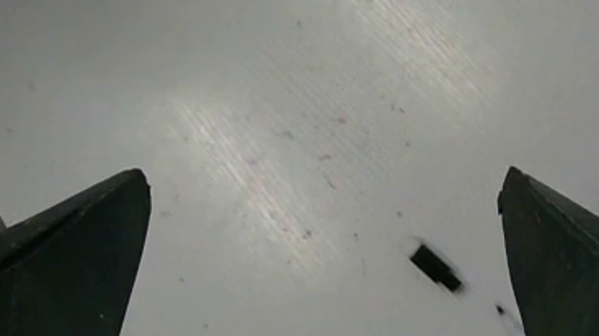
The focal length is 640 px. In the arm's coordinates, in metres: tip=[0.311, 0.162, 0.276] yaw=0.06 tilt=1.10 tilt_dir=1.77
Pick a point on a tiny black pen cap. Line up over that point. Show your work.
Tiny black pen cap: pixel (436, 268)
Spot straight below the gripper: (454, 222)
Offset right in the image ~ -0.012 m
Offset up in the image ~ -0.027 m
Image right, in the arm's axes = (cos(yaw), sin(yaw)) = (cos(0.06), sin(0.06)) = (0.998, 0.060)
Image up, in the arm's axes = (-sin(yaw), cos(yaw)) = (-0.060, 0.998)
Move = offset right * image right + offset up * image up = -0.012 * (0.998, 0.060) + (-0.027) * (-0.060, 0.998) = (-0.010, -0.028) m
Target = tip + move = (0.311, 0.162) + (-0.010, -0.028) = (0.301, 0.134) m
Length of the move = sqrt((-0.010)**2 + (-0.028)**2) = 0.030 m
Lined up already (within 0.02 m)? 0.030 >= 0.02, so no
